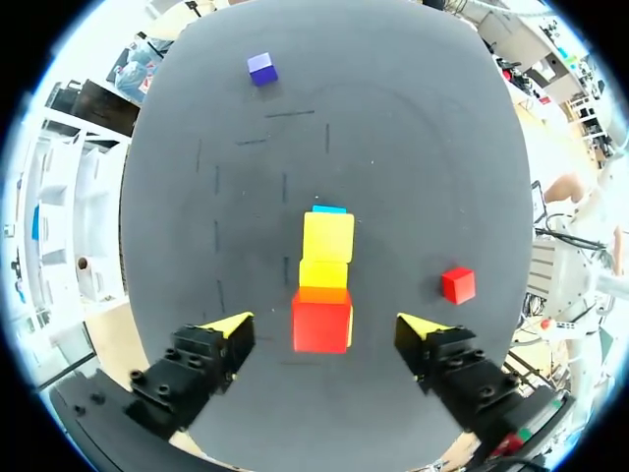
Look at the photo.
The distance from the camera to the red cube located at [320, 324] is 0.100 metres.
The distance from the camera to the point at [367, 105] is 0.204 metres.
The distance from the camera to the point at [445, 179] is 0.207 metres.
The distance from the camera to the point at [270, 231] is 0.217 metres.
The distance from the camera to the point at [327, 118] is 0.207 metres.
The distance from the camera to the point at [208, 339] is 0.063 metres.
